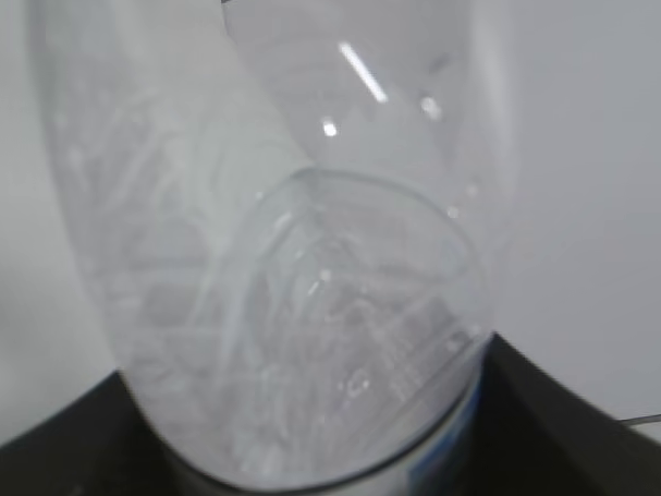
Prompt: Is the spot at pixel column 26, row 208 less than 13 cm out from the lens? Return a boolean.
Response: false

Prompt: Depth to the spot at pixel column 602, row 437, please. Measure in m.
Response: 0.071

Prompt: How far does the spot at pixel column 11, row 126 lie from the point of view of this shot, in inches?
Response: 9.3

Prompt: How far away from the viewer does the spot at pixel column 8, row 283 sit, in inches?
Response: 8.4

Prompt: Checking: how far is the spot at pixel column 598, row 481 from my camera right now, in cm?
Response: 6.4

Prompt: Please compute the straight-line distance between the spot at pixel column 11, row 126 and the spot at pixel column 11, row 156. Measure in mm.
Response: 15

